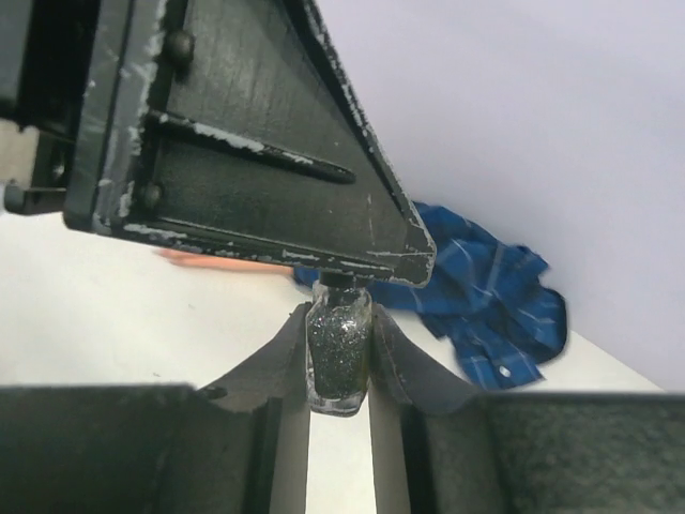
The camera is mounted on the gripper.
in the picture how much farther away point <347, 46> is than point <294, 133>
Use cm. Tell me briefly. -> Point <347, 46> sits deeper in the scene than point <294, 133>, by 60.9 cm.
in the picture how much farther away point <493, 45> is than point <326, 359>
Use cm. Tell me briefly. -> Point <493, 45> sits deeper in the scene than point <326, 359>, by 47.6 cm.
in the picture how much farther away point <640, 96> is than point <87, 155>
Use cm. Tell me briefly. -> Point <640, 96> sits deeper in the scene than point <87, 155>, by 47.5 cm.
